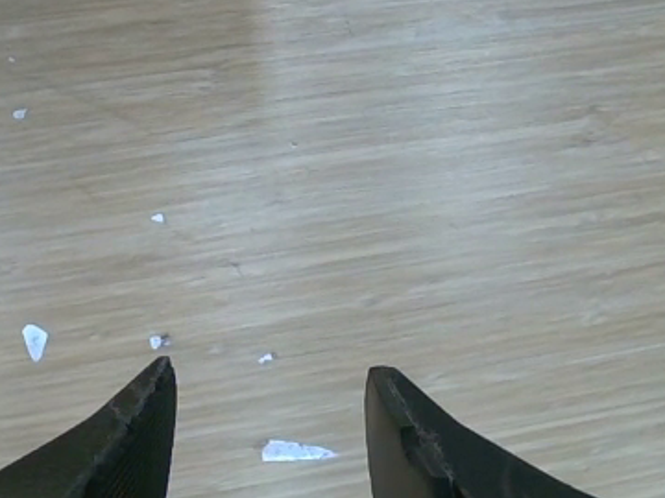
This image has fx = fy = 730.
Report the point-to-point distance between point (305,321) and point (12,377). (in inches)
5 inches

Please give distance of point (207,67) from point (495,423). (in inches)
8 inches

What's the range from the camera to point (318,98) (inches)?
10 inches

